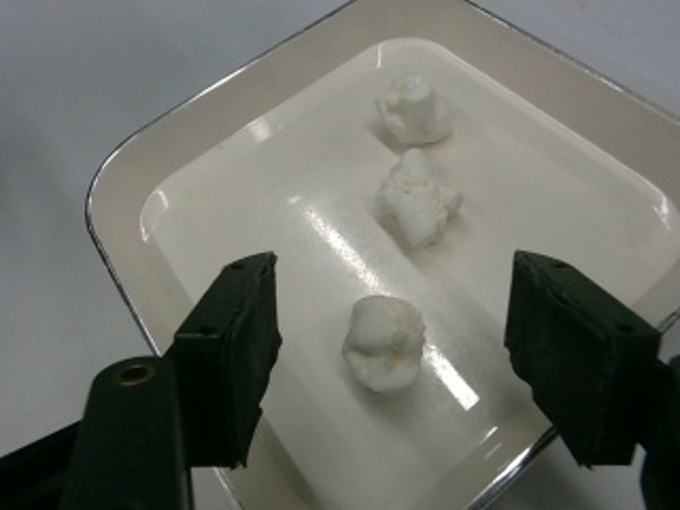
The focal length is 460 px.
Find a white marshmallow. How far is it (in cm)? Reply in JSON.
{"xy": [383, 338], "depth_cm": 10.6}
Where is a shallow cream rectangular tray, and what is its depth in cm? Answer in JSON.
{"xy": [598, 185], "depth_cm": 14.0}
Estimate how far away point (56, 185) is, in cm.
17.8
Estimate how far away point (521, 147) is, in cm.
15.1
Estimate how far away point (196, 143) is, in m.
0.169
